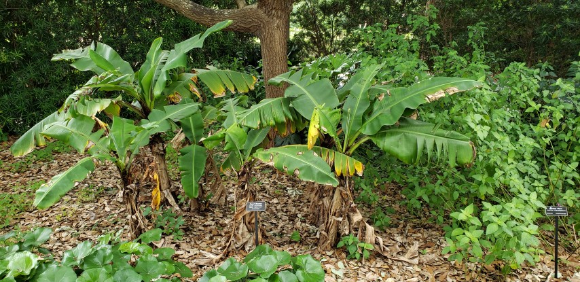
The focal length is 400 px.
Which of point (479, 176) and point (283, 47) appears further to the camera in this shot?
point (283, 47)

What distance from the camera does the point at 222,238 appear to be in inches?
169

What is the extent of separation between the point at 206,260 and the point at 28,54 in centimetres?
544

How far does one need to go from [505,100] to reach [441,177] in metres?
1.23

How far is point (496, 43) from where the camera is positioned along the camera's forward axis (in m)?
7.76

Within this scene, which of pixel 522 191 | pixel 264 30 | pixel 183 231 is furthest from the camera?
pixel 264 30

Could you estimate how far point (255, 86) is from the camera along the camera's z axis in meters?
7.40

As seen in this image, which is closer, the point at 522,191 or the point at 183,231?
the point at 522,191

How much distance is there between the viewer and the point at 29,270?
260 cm

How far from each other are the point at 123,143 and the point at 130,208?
70cm

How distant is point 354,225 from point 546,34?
5264 millimetres

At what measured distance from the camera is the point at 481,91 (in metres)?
3.83

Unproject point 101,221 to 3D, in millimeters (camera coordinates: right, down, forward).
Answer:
(-2199, 943, 4637)

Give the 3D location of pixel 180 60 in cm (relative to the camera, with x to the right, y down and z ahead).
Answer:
(-109, -81, 398)

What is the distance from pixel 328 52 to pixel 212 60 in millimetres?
3459

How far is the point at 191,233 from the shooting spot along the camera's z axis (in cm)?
439

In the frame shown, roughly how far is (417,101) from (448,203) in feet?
4.73

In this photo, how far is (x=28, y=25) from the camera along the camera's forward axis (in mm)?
6965

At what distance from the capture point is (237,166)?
4.06m

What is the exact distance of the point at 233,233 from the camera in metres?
3.94

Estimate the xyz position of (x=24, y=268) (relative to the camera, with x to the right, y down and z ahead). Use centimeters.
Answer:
(-174, 83, 260)

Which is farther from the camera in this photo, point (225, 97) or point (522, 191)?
point (225, 97)

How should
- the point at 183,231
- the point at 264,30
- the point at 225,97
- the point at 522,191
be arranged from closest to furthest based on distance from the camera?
1. the point at 522,191
2. the point at 183,231
3. the point at 264,30
4. the point at 225,97
